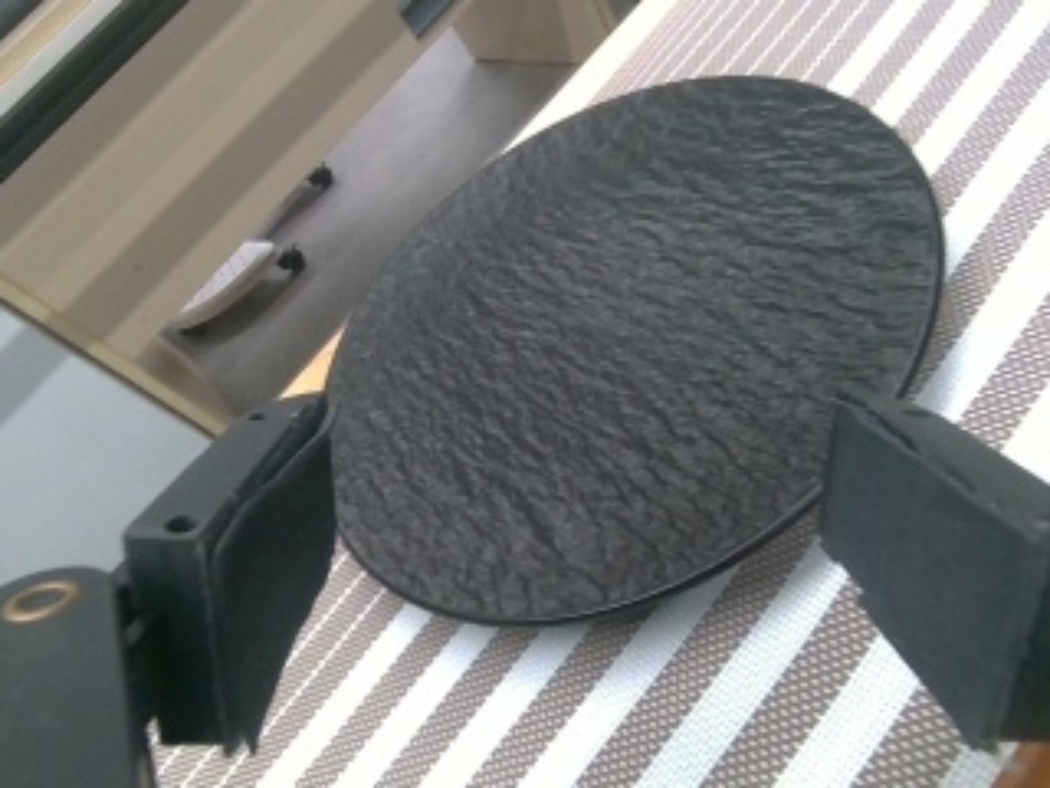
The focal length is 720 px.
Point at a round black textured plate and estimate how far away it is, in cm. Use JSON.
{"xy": [671, 277], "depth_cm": 23.2}
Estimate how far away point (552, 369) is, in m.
0.237
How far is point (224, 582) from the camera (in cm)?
6.7
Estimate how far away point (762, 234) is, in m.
0.219
